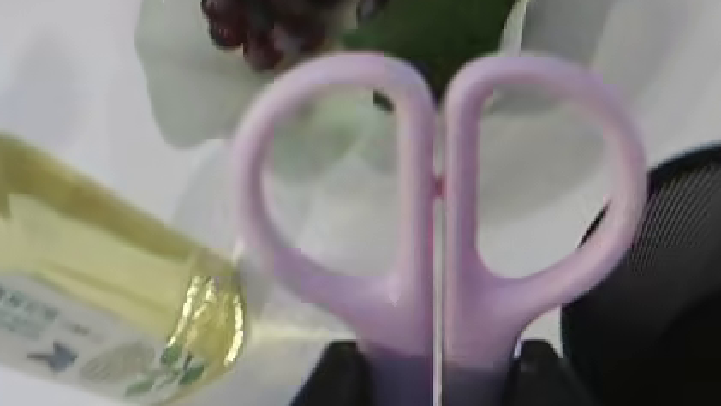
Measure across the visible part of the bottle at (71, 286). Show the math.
Real size: about 6.8 cm
Opposite edges: (35, 374), (110, 193)
Size in pixels = sqrt((110 - 35)^2 + (374 - 193)^2) = 196 px
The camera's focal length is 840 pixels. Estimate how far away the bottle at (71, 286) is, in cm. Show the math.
Distance from the camera = focal length * real size / size in pixels = 840 * 6.8 / 196 = 29.1 cm
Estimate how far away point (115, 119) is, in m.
0.464
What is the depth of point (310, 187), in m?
0.386
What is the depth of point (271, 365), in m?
0.354
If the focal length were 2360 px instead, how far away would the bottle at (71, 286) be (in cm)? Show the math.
Distance from the camera = focal length * real size / size in pixels = 2360 * 6.8 / 196 = 81.9 cm
